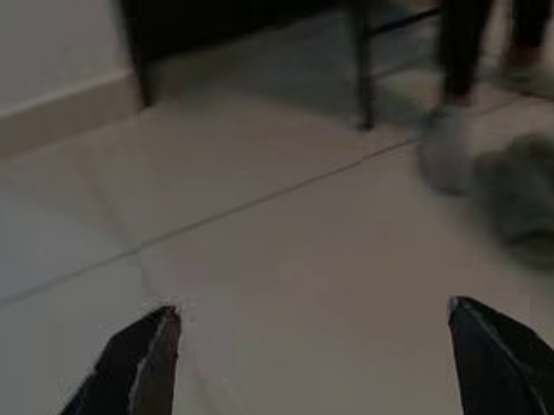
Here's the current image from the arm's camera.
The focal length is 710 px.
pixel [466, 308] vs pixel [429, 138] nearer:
Pixel [466, 308]
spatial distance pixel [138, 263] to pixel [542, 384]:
104.2 centimeters
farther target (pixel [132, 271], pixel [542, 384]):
Pixel [132, 271]
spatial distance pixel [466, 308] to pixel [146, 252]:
102.9 centimeters
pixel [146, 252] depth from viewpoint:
110.5 centimeters
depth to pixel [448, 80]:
121.0 centimeters
